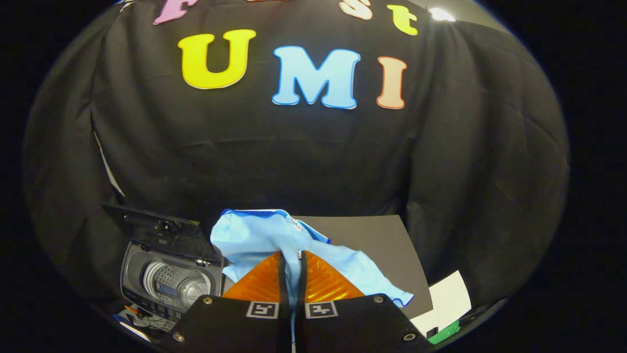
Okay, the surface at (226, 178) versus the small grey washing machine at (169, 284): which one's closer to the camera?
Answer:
the small grey washing machine at (169, 284)
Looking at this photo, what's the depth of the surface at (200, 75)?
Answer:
550 millimetres
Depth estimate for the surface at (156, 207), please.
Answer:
725 millimetres
